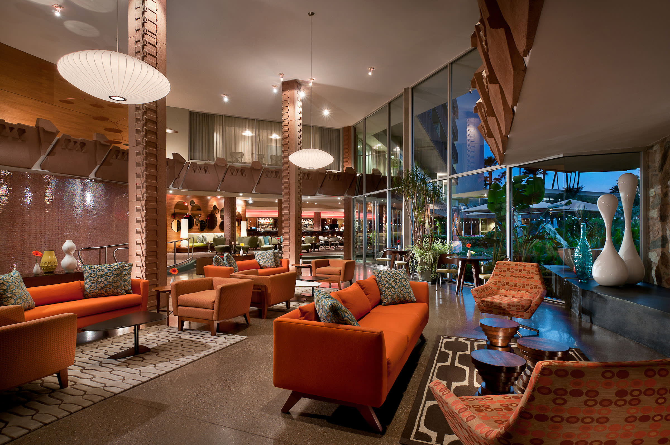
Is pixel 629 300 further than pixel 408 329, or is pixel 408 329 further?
pixel 629 300

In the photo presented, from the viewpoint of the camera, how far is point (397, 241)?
10.8 m

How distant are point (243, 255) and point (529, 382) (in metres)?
11.3

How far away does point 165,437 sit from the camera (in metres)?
2.19

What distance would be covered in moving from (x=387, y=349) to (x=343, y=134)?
12.0m

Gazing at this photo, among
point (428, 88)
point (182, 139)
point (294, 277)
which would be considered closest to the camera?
point (294, 277)

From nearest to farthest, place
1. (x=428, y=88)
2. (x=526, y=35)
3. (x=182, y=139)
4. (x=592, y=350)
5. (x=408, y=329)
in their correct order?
1. (x=526, y=35)
2. (x=408, y=329)
3. (x=592, y=350)
4. (x=428, y=88)
5. (x=182, y=139)

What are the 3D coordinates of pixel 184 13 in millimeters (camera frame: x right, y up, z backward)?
(-2829, 3912, -6324)

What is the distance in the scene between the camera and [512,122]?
14.0 feet

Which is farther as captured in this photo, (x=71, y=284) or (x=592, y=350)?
(x=71, y=284)

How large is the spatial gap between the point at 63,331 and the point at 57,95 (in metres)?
8.37

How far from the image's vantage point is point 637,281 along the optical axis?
4.86m

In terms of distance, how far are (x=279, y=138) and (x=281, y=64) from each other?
16.9 ft

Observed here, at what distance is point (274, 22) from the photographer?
663cm

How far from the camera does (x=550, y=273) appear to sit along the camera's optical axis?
6.38 metres

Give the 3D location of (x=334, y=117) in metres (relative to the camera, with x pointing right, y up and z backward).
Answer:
(-0.03, 3.90, -12.52)

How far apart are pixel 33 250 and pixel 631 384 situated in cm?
939

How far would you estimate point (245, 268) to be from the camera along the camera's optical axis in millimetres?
6957

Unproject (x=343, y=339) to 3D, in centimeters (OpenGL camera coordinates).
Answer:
(6, -80, -229)

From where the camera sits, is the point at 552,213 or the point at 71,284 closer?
the point at 71,284

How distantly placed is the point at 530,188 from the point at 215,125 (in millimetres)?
10665

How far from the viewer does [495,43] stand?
2746 millimetres

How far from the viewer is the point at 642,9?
1963 millimetres
